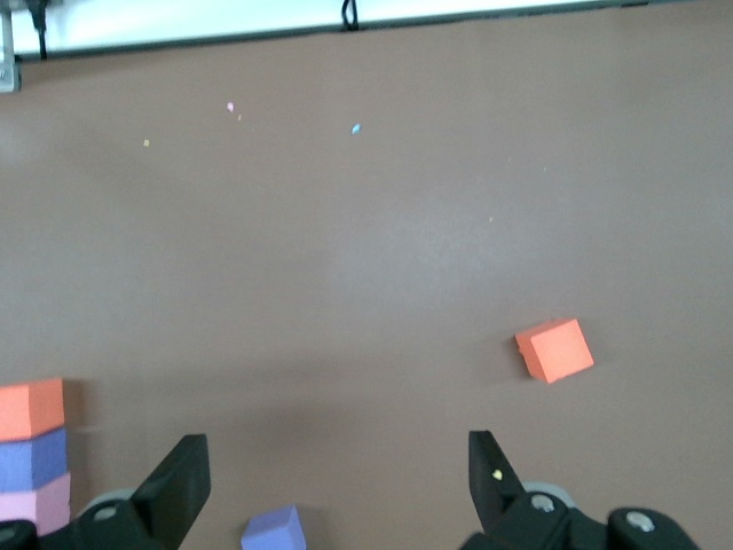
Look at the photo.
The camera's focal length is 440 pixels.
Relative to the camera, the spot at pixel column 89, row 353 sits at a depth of 59.5 centimetres.
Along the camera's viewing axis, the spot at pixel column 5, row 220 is 60.4 centimetres out.
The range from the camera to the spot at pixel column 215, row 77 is 61.1 centimetres.
